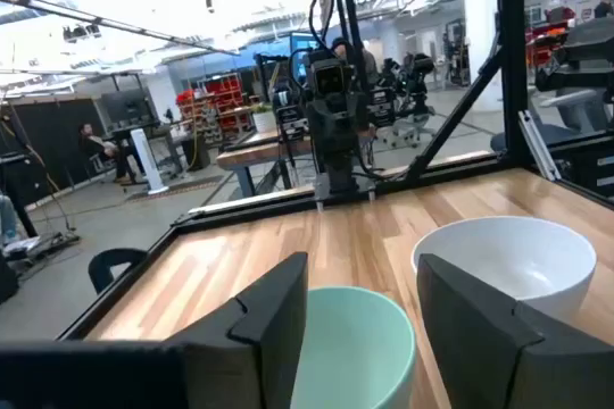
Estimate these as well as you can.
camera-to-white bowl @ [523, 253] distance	37.2 centimeters
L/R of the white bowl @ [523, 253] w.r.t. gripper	Right
